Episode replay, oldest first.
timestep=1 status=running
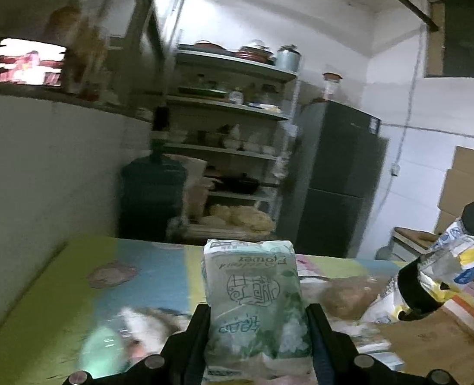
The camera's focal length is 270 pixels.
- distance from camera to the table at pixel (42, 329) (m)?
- 0.210 m.
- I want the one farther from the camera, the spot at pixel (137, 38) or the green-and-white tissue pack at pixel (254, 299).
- The spot at pixel (137, 38).
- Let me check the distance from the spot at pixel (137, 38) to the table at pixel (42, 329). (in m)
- 1.242 m.
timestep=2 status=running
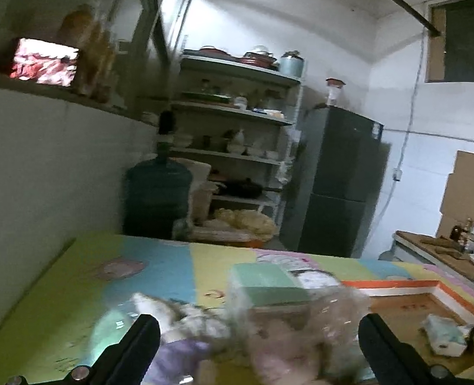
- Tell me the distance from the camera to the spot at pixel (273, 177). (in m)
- 2.321 m.
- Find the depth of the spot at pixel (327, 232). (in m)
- 2.155 m.
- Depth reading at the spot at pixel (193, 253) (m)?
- 0.471 m.
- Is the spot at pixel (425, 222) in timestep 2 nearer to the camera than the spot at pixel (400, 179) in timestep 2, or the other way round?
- The spot at pixel (425, 222) in timestep 2.
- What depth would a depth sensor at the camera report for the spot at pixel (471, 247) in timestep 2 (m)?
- 1.051 m.
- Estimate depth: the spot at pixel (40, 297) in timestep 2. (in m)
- 0.256 m.
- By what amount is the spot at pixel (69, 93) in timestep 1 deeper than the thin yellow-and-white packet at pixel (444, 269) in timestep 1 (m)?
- 0.291 m.
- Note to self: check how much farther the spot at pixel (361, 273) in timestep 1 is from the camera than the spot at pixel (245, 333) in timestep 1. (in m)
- 0.396 m.
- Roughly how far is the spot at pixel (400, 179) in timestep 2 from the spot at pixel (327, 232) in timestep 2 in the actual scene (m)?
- 0.805 m.
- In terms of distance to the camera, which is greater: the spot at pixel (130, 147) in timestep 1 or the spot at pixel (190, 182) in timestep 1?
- The spot at pixel (190, 182) in timestep 1.
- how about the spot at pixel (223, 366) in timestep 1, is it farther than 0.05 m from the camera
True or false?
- True.
